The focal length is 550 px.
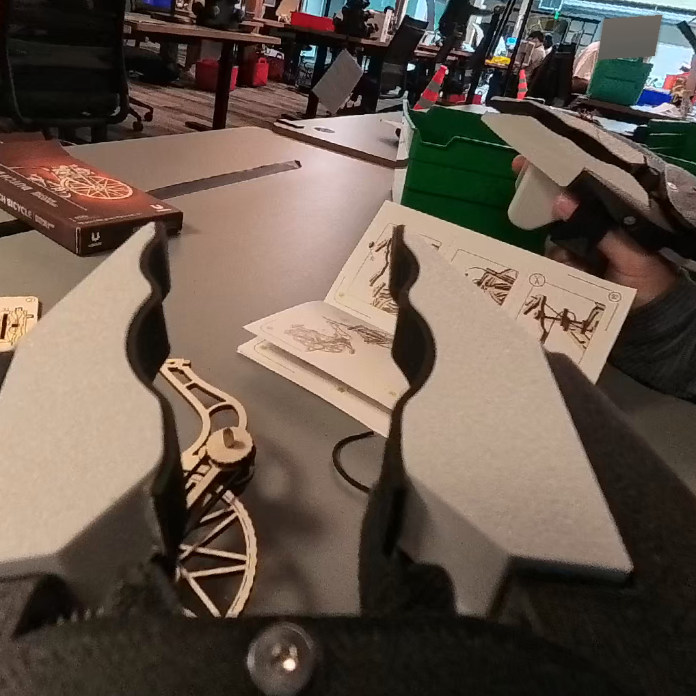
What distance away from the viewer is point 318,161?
2.334 feet

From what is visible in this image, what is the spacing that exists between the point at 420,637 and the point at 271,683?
0.047 feet

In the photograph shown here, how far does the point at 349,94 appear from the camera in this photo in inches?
169.87

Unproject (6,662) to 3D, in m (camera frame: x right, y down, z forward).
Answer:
(-0.032, 0.028, 0.051)

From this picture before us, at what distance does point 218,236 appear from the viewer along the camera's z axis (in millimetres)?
428

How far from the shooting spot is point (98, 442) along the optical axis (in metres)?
0.07

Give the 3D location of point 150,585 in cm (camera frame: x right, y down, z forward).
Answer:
(-2.2, 2.5, 6.1)

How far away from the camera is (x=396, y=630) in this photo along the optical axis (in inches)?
2.24

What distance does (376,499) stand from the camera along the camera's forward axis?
0.23 metres

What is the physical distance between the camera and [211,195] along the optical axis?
0.51m

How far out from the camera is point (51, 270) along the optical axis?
1.074 ft

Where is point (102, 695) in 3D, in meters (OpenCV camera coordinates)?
(-0.022, 0.030, 0.049)

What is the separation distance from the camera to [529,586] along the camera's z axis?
67 millimetres
